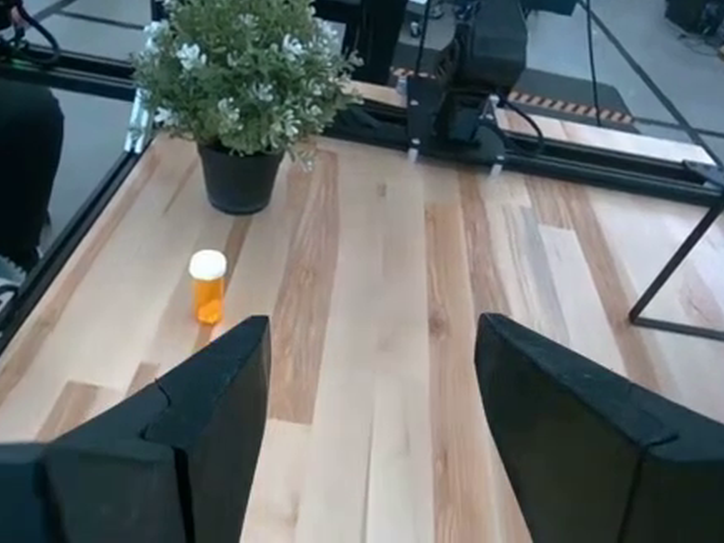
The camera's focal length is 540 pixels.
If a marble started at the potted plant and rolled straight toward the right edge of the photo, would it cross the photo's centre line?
Yes
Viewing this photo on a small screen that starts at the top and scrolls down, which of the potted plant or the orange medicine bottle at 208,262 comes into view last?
The orange medicine bottle
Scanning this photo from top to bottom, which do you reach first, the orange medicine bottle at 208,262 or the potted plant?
The potted plant
